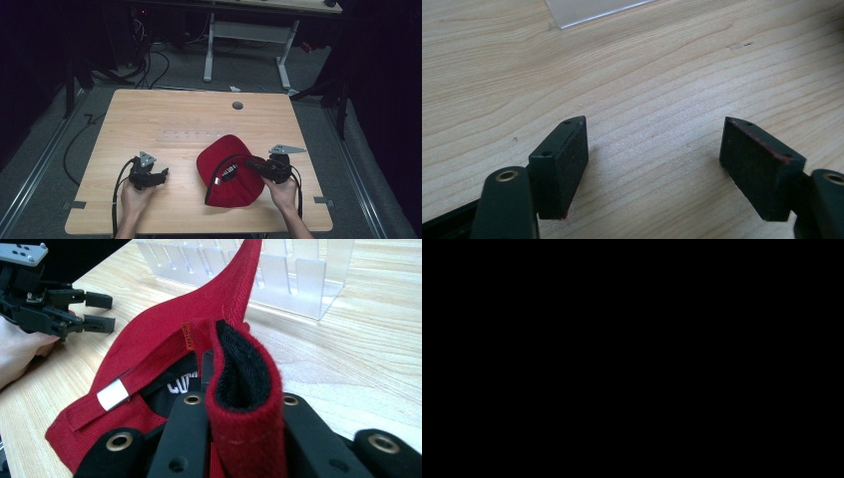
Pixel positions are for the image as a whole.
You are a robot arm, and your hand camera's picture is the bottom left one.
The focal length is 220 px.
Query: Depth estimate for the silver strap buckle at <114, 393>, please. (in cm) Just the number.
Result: 21.4
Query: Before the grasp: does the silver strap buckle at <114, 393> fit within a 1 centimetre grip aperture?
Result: no
